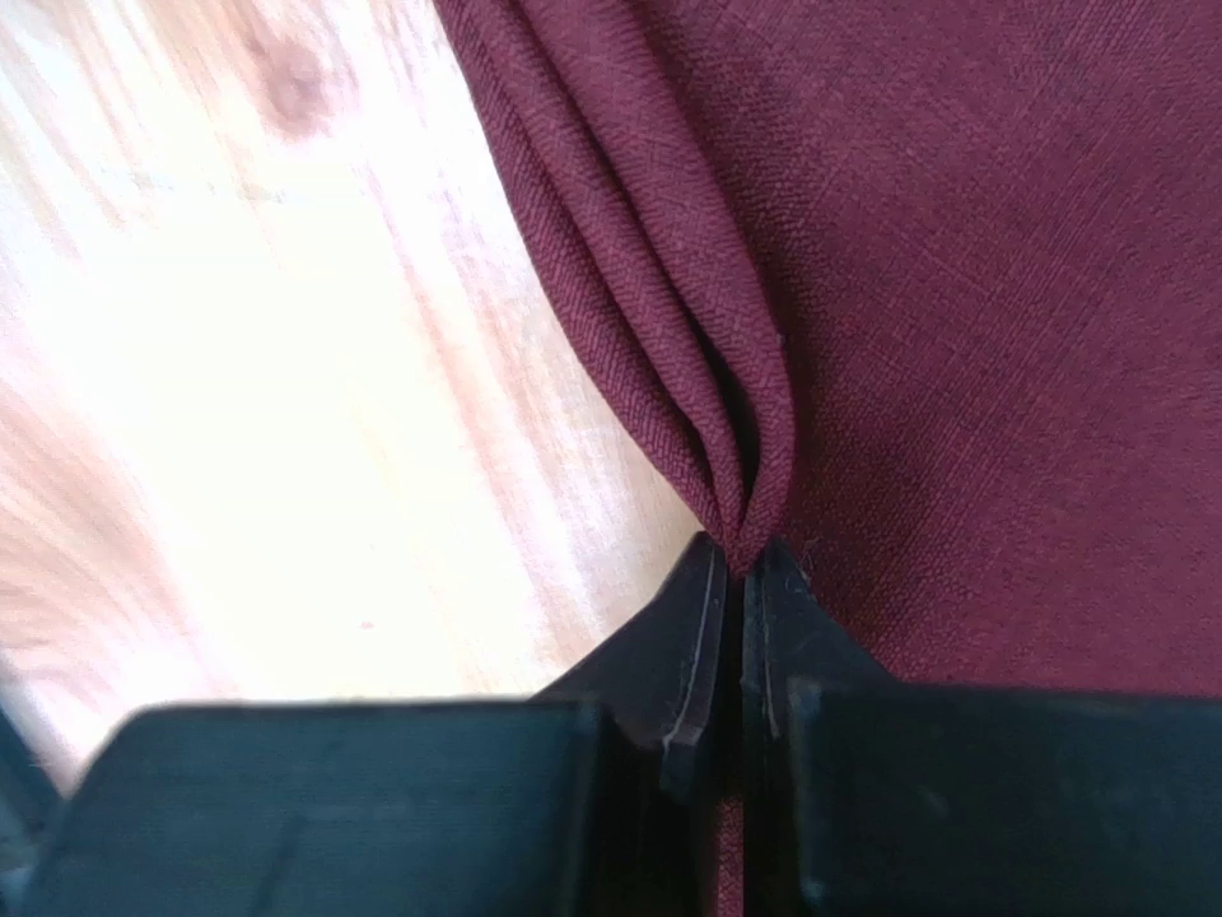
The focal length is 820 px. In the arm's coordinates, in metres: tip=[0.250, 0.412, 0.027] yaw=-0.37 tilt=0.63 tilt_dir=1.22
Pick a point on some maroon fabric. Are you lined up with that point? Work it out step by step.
Maroon fabric: pixel (1052, 288)
Going straight down, the gripper lands at: (731, 533)
Offset right in the image ≈ 0.056 m
Offset up in the image ≈ 0.046 m
Image right, in the arm's axes = (cos(yaw), sin(yaw)) = (cos(-0.37), sin(-0.37)) = (0.932, -0.362)
Image up, in the arm's axes = (-sin(yaw), cos(yaw)) = (0.362, 0.932)
Move = offset right · image right + offset up · image up = 0.056 · (0.932, -0.362) + 0.046 · (0.362, 0.932) = (0.069, 0.023) m
Target = tip + move = (0.250, 0.412) + (0.069, 0.023) = (0.319, 0.435) m
Length of the move = √(0.069² + 0.023²) = 0.073 m
Lined up (within 0.02 m)? 0.073 ≥ 0.02, so no
